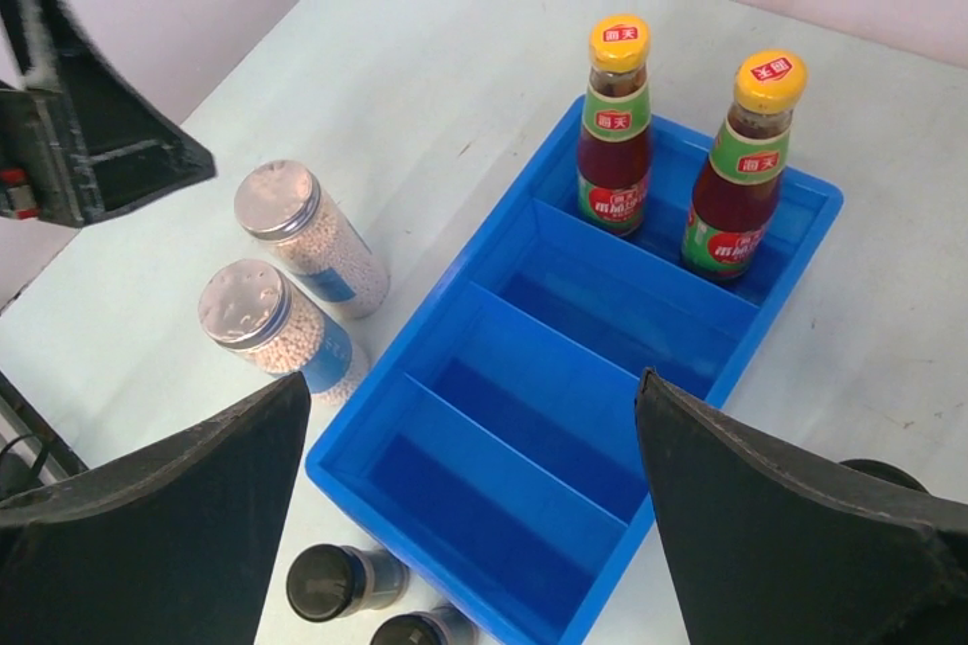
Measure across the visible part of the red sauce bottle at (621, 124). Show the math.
Real size ≈ 4.2 cm
Edges: (582, 121), (649, 127)
Size in the image = √((649 − 582)² + (127 − 121)²) = 67 px
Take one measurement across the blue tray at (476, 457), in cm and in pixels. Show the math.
Real size ≈ 34.6 cm
Edges: (427, 578), (693, 131)
Size in the image = √((693 − 427)² + (578 − 131)²) = 520 px
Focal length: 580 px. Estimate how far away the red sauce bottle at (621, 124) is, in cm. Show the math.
Distance = focal length × real size / size in the image = 580 × 4.2 / 67 = 36.4 cm
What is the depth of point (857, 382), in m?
0.404
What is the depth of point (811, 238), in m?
0.363
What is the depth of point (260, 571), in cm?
11.5
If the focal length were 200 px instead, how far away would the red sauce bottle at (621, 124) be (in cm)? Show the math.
Distance = focal length × real size / size in the image = 200 × 4.2 / 67 = 12.5 cm
